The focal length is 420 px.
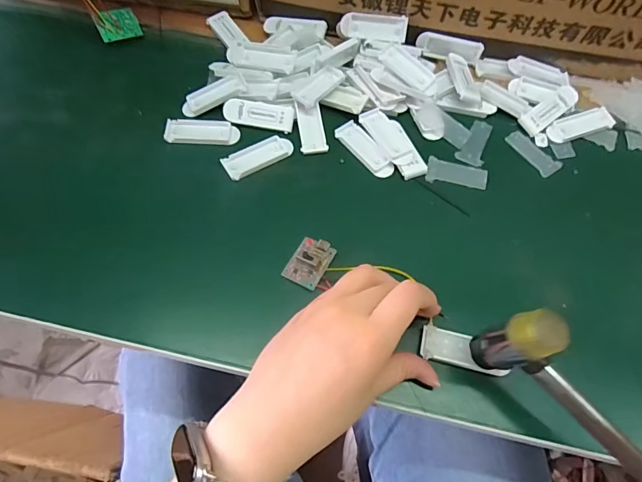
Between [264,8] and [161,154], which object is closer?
[161,154]

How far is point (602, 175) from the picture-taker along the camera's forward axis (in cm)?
35.1

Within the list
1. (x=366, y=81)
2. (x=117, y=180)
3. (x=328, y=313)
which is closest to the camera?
(x=328, y=313)

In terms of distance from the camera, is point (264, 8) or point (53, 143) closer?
point (53, 143)

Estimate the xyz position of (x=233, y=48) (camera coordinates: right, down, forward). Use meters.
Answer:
(-0.077, -0.170, 0.374)

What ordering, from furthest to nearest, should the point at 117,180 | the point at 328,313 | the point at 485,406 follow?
the point at 117,180 > the point at 485,406 > the point at 328,313

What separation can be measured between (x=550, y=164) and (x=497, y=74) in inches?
3.91

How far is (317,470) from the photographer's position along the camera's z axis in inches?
34.88

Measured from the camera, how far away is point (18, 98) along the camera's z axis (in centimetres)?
34.8

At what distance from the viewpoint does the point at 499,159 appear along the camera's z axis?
1.151 ft

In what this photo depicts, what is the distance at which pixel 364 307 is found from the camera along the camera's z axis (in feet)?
0.77

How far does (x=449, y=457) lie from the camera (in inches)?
14.14

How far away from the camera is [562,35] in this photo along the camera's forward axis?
356 mm

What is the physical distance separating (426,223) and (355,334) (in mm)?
133

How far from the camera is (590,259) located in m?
0.32

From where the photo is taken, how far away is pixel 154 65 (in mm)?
373

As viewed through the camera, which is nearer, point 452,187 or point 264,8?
point 452,187

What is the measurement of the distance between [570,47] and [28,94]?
0.46 meters

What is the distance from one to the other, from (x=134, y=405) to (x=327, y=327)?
12.73 inches

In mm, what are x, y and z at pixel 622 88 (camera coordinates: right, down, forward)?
(269, -136, 377)

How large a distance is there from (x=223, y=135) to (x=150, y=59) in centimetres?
11.2

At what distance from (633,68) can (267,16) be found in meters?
0.33

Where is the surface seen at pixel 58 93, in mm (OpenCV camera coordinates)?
(-219, -123, 352)
